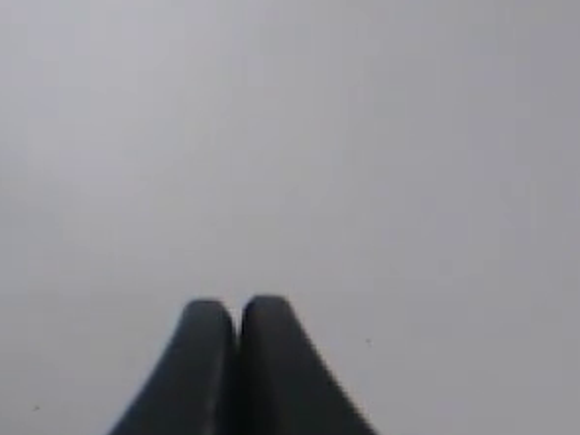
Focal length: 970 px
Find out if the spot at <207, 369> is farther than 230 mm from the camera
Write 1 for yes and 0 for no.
0
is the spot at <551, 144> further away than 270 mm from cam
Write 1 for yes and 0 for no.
1
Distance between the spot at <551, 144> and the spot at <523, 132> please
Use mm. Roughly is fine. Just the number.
20
